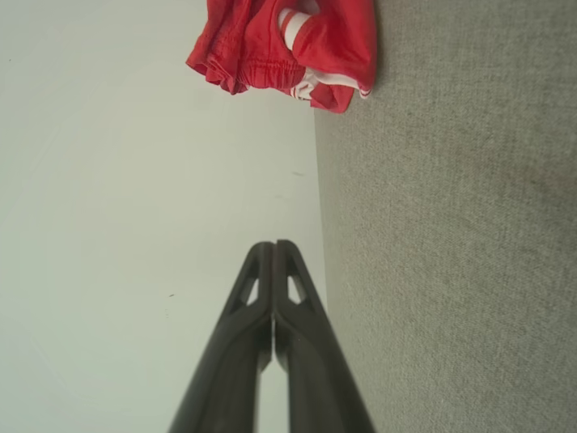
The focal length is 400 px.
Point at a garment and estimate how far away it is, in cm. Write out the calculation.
Position in the image: (288, 2)
Edge pixels: (207, 16), (375, 16)
Size in pixels = 375 - 207 = 168 px
Real size ≈ 8.4 cm
Depth = focal length × real size / size in pixels = 400 × 8.4 / 168 = 20.0 cm
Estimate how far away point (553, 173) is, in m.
0.106
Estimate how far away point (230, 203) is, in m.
0.591
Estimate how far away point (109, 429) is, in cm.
68.9
